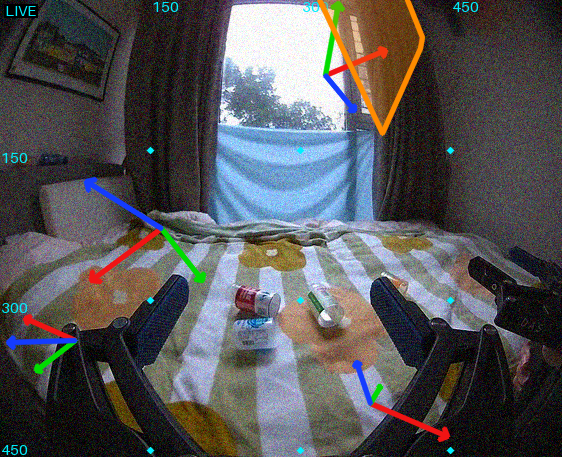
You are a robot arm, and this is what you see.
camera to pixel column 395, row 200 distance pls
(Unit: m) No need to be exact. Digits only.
1.22
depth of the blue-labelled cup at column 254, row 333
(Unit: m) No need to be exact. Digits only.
0.34
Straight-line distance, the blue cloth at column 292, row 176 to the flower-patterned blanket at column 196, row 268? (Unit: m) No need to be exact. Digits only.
0.88
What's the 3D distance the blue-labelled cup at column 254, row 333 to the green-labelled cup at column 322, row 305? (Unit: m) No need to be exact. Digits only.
0.16
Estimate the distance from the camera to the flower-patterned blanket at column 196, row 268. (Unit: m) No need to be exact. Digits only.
0.64
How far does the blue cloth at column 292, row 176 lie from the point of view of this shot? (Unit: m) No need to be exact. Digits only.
1.34
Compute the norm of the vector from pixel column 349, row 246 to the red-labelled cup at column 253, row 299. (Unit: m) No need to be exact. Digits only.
0.49
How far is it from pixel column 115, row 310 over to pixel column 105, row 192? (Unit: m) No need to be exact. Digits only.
0.72
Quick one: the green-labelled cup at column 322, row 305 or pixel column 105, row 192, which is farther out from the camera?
pixel column 105, row 192
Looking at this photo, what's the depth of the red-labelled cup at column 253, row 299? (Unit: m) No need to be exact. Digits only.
0.45
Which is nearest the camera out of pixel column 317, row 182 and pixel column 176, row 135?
pixel column 176, row 135
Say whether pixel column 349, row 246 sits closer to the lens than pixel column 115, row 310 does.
No
